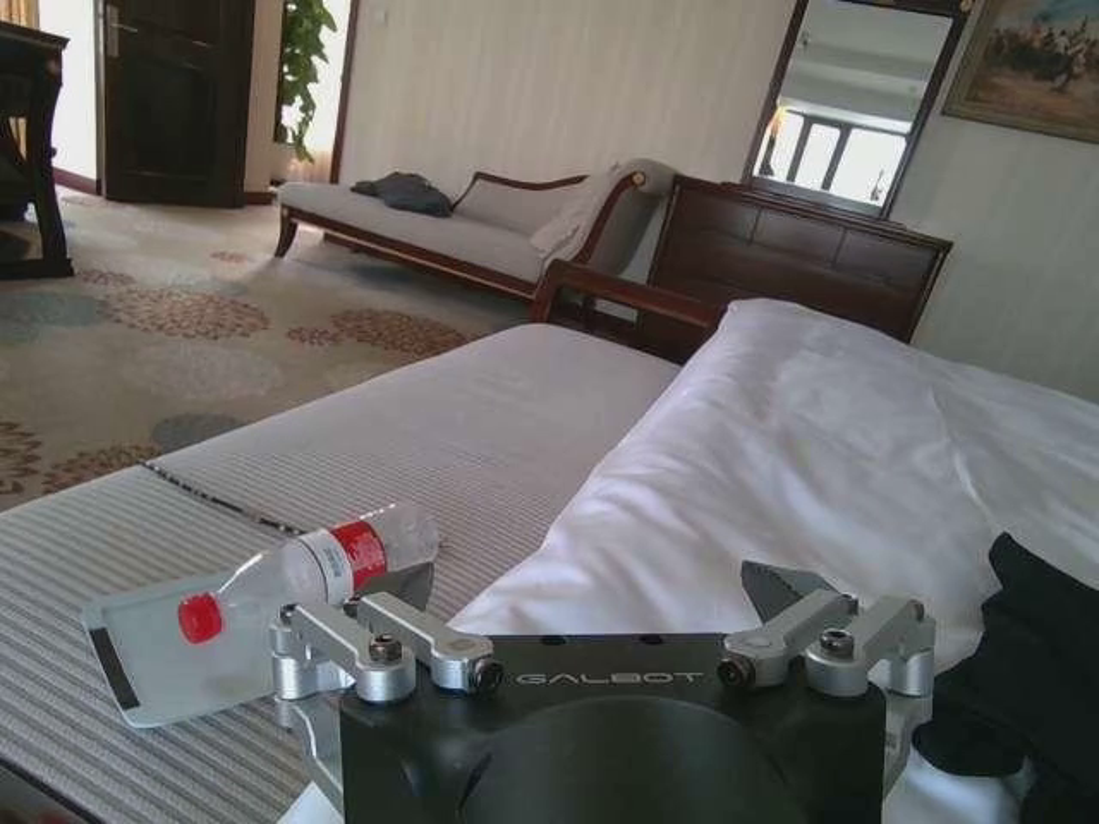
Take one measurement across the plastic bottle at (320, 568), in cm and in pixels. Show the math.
Physical size ~ 21.4 cm
Endpoints: (178, 618), (436, 529)
Size in the image = sqrt((436 - 178)**2 + (618 - 529)**2) = 273 px
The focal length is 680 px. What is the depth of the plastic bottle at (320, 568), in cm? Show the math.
Depth = focal length * physical size / size in the image = 680 * 21.4 / 273 = 53.3 cm
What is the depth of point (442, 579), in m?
0.62
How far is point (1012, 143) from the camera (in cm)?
288.5
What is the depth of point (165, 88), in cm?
377.3
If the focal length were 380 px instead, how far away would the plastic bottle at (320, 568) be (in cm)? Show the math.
Depth = focal length * physical size / size in the image = 380 * 21.4 / 273 = 29.8 cm
